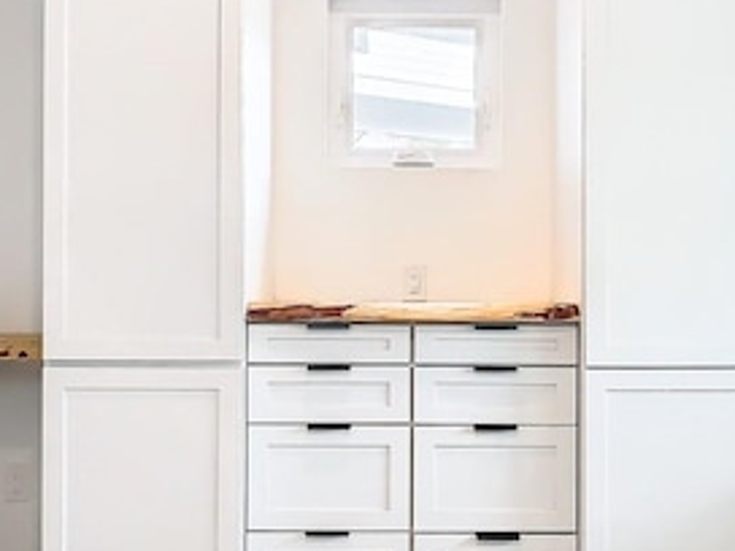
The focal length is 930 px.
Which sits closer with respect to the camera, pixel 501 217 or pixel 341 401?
pixel 341 401

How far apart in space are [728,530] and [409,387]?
920 mm

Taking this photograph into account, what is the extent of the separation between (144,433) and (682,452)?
55.7 inches

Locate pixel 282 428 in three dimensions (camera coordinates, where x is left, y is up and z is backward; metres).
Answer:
(0.23, -0.41, -2.49)

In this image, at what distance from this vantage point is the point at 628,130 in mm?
2412

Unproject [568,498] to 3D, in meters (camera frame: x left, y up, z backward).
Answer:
(-0.54, -0.60, -2.44)

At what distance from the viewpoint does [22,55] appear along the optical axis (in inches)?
120

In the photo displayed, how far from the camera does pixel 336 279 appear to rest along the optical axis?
9.88 feet

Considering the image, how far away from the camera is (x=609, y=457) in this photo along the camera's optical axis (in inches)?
94.1

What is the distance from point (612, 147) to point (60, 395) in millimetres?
1584

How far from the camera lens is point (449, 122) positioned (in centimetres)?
308

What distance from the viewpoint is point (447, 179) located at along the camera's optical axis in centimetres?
301

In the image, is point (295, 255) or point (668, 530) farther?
point (295, 255)

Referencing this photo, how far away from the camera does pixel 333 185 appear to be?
3.03m

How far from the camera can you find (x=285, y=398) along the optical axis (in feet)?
8.19

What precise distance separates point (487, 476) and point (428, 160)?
1077 mm

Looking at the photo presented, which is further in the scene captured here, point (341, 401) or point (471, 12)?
point (471, 12)

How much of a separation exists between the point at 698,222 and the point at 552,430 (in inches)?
26.3

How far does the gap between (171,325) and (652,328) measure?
126 cm

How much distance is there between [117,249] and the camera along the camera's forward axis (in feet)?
8.09

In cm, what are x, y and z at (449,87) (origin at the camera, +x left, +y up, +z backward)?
(-28, 62, -308)
